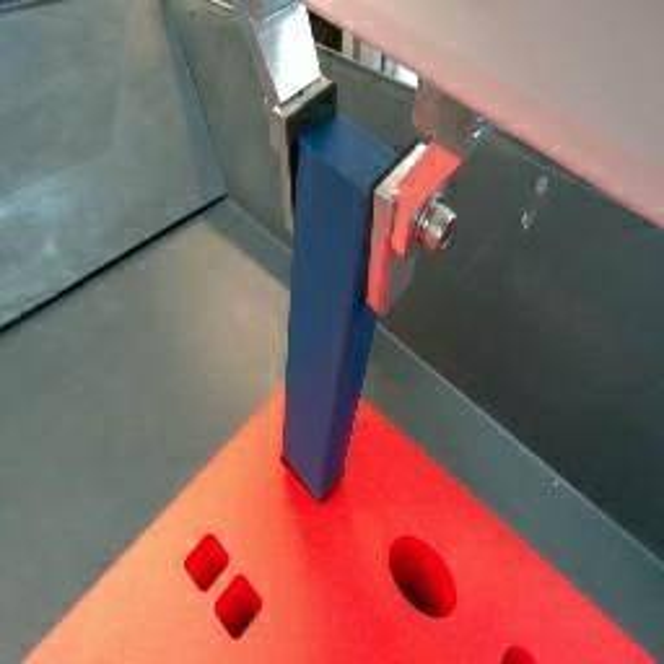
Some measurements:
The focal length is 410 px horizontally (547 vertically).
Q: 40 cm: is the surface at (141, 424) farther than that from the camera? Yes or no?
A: No.
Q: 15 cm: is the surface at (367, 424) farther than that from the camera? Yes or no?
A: Yes.
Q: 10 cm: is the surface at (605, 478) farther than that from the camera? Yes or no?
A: Yes.
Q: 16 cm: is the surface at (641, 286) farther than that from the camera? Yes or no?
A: Yes.
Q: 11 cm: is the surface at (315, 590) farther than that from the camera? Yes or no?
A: Yes.
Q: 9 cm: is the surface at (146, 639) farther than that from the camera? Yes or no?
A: Yes.
